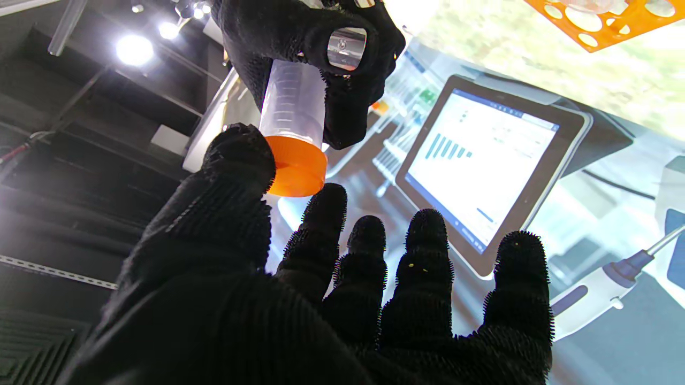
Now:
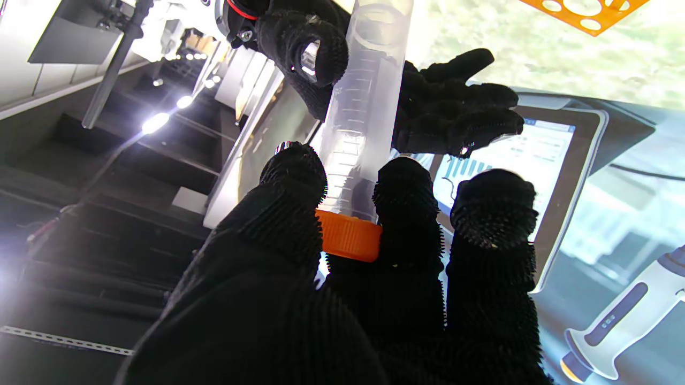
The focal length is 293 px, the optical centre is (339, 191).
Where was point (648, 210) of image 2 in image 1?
[606, 220]
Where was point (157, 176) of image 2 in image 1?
[136, 110]
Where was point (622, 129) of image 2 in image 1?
[602, 136]
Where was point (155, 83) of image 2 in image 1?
[134, 9]
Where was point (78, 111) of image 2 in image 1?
[49, 28]
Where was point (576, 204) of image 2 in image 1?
[542, 203]
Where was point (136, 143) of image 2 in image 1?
[115, 71]
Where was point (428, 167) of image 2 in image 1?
[410, 145]
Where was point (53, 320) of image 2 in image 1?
[24, 247]
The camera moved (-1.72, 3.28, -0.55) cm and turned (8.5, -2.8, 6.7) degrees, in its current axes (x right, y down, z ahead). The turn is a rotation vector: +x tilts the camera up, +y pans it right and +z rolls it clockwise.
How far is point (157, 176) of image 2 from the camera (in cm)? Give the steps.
Match in image 1: (136, 110)
Lens distortion: small
Without the rotation = (136, 110) rotated by (-8.5, 2.8, -6.7) degrees = (156, 179)
Shift in y = 179 - 176 = 3 px, too small to triangulate
Estimated depth: about 386.7 cm
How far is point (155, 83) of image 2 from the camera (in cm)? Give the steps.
Match in image 1: (134, 9)
Lens distortion: small
Without the rotation = (134, 9) rotated by (-8.5, 2.8, -6.7) degrees = (152, 90)
Shift in y = 90 - 83 = 7 px, too small to triangulate
Estimated depth: about 427.8 cm
